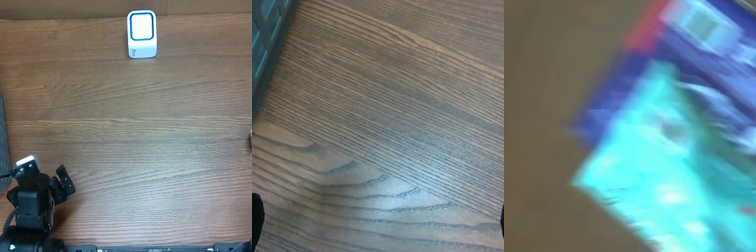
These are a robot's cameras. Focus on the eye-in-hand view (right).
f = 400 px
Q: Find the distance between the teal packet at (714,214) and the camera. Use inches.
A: I'd estimate 8.1 in.
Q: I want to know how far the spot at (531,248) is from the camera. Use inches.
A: I'd estimate 13.3 in.
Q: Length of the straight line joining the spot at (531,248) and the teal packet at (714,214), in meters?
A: Straight line: 0.194 m.
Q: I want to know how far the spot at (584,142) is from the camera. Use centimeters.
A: 31.6 cm.
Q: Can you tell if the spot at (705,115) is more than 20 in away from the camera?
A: no
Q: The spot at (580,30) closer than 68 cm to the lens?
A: yes
